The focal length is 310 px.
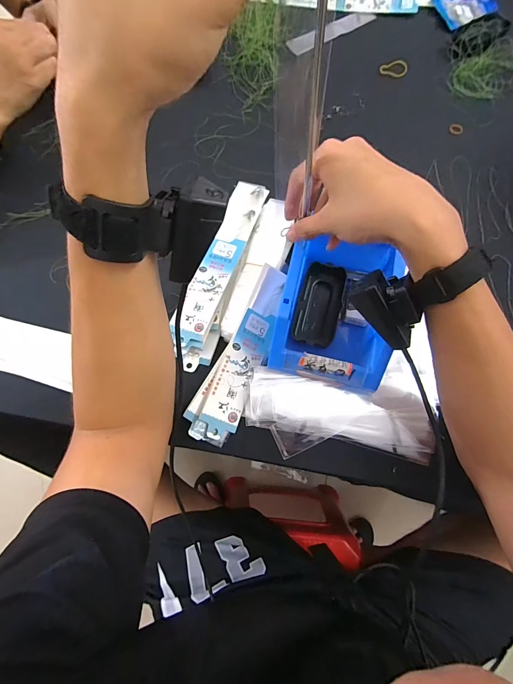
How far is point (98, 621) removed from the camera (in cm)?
17.1

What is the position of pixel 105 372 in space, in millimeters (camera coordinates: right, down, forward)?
(-117, 24, 246)

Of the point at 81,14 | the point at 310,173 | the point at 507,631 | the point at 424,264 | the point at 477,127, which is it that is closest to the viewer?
the point at 81,14

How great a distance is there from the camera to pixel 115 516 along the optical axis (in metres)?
0.216

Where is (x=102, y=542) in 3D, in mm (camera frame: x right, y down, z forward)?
(-98, 128, 200)

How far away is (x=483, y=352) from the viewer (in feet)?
0.798

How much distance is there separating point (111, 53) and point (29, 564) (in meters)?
0.264

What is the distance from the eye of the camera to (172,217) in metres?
0.204

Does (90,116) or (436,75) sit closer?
(90,116)

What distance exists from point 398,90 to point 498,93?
0.181 meters

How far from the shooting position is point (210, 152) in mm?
533

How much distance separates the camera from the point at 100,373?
0.807ft

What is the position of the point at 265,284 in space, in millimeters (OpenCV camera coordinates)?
(12, -73, 402)

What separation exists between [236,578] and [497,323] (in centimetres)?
50.2

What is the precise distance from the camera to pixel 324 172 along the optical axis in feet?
0.887

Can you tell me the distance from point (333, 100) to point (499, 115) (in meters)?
0.296

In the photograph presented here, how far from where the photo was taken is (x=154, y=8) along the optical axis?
0.128m

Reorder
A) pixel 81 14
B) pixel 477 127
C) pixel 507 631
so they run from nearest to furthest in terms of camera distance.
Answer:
pixel 81 14, pixel 507 631, pixel 477 127

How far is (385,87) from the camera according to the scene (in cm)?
59.0

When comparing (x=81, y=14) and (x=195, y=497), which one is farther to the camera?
(x=195, y=497)

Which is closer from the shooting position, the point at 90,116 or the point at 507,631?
the point at 90,116

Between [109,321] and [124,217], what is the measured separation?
75 millimetres

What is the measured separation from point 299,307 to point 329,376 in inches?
3.92
